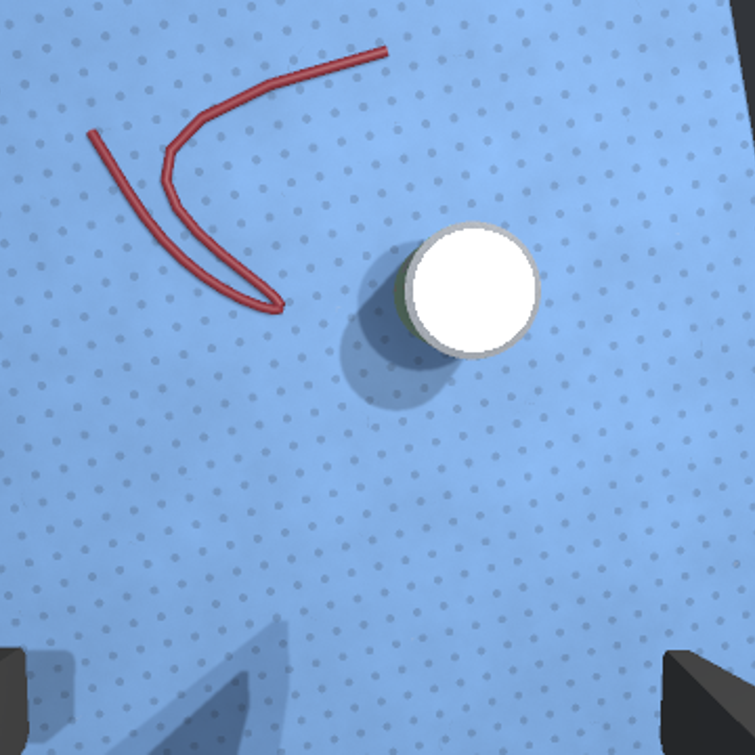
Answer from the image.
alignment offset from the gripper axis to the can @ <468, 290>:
Right: 4.1 cm / up: 6.7 cm.
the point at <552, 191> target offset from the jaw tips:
Right: 10.2 cm / up: 12.7 cm / forward: 39.2 cm.
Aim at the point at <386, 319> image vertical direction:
Up.
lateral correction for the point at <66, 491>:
Left.
